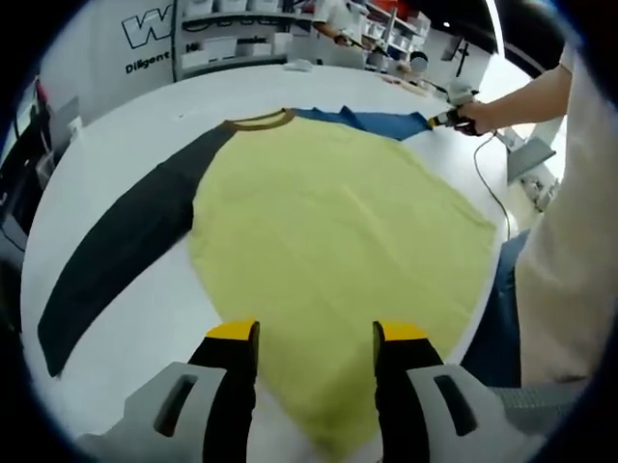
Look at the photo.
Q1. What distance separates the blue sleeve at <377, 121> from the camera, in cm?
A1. around 40.4 centimeters

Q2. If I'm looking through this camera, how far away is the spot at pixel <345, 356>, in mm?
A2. around 128 millimeters

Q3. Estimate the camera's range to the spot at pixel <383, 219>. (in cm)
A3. around 21.4 centimeters

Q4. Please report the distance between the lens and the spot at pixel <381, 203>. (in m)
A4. around 0.229 meters

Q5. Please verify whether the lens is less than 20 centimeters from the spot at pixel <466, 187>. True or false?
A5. false

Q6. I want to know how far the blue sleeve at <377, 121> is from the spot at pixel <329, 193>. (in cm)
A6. around 30.5 centimeters

